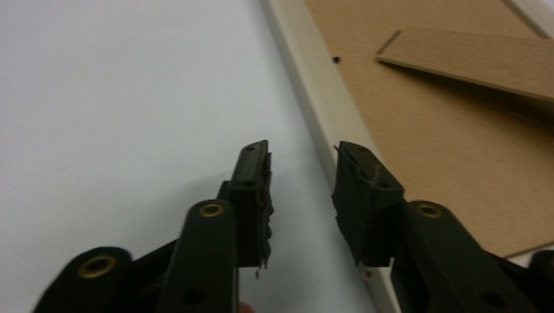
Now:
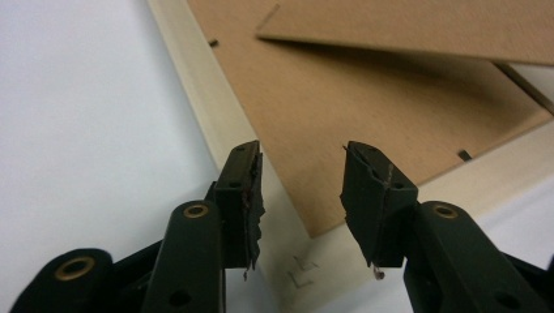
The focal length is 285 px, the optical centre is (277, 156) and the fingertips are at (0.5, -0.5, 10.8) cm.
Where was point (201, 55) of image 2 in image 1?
[326, 70]
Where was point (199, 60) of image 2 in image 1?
[323, 75]
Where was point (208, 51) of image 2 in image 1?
[332, 67]
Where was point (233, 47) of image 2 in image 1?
[354, 67]
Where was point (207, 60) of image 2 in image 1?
[331, 76]
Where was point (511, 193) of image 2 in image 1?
out of view
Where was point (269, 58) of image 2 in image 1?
[391, 83]
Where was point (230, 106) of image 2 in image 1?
[352, 121]
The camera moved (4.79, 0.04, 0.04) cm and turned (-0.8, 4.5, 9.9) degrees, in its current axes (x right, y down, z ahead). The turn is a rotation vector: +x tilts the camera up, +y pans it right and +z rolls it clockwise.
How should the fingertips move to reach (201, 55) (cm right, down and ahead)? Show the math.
Match in image 1: (326, 70)
Lens distortion: small
Without the rotation = (326, 70) rotated by (0.8, -4.5, -9.9) degrees = (288, 61)
Shift in x = 288 - 201 = 87 px
Pixels from centre = 288 - 277 = 11 px
Depth = (focal length * move right - pixels from centre * move ahead) / shift = (285 * 4.79 - 11 * 0.04) / 87 = (1365.15 - 0.44) / 87 = 1364.71 / 87 = 15.7 cm
Right of the camera = (x - centre x) * depth / focal length = (201 - 277) * 15.7 / 285 = -4.2 cm
Down from the camera = (y - centre y) * depth / focal length = (55 - 156) * 15.7 / 285 = -5.6 cm
From the fingertips = (right, down, depth) - fingertips = (-4.2, -5.6, 15.7) - (0.5, -0.5, 10.8) = (-4.7, -5.1, 4.9) cm
Is that point where the fingertips would close? no
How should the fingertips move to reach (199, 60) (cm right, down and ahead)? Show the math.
Match in image 1: (323, 75)
Lens distortion: small
Without the rotation = (323, 75) rotated by (0.8, -4.5, -9.9) degrees = (286, 67)
Shift in x = 286 - 199 = 87 px
Pixels from centre = 286 - 277 = 9 px
Depth = (focal length * move right - pixels from centre * move ahead) / shift = (285 * 4.79 - 9 * 0.04) / 87 = (1365.15 - 0.36) / 87 = 1364.79 / 87 = 15.7 cm
Right of the camera = (x - centre x) * depth / focal length = (199 - 277) * 15.7 / 285 = -4.3 cm
Down from the camera = (y - centre y) * depth / focal length = (60 - 156) * 15.7 / 285 = -5.3 cm
From the fingertips = (right, down, depth) - fingertips = (-4.3, -5.3, 15.7) - (0.5, -0.5, 10.8) = (-4.8, -4.8, 4.9) cm
Is that point where the fingertips would close? no
